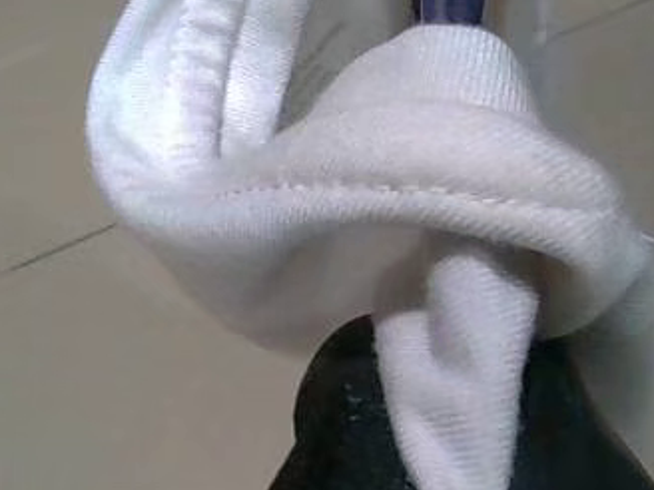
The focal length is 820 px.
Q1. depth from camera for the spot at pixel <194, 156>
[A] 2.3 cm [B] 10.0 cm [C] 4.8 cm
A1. B

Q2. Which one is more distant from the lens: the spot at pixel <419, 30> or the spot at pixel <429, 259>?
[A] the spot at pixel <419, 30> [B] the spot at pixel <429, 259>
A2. A

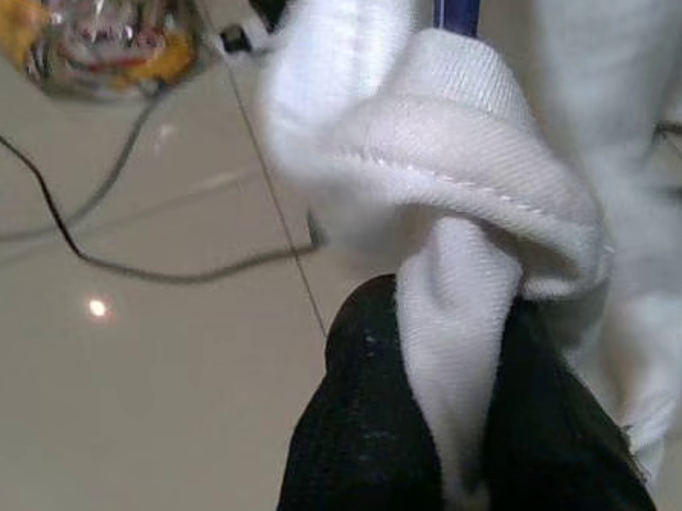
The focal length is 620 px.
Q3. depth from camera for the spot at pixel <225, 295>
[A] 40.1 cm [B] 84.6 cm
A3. B

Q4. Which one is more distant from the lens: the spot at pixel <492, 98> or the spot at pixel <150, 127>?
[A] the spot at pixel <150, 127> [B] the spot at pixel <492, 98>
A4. A

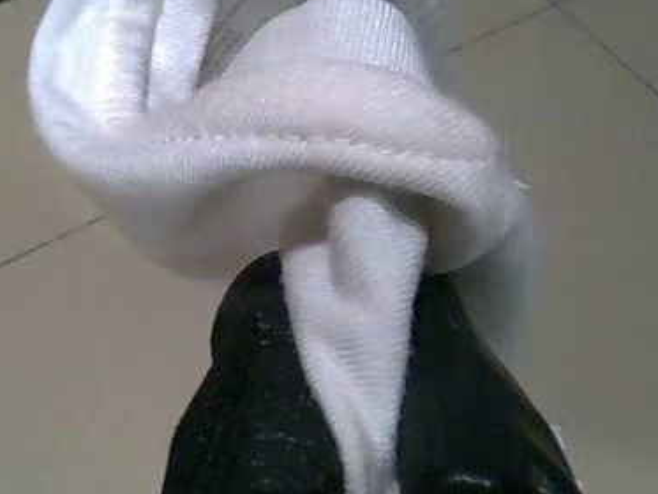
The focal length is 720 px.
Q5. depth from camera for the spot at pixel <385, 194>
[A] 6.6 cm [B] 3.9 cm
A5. A

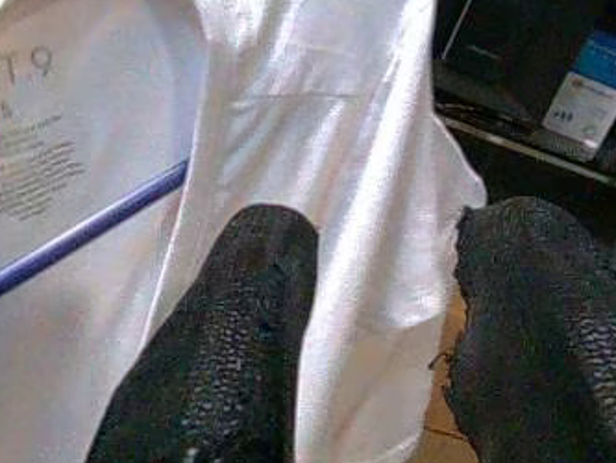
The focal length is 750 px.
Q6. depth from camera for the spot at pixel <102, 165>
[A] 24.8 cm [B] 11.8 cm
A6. A

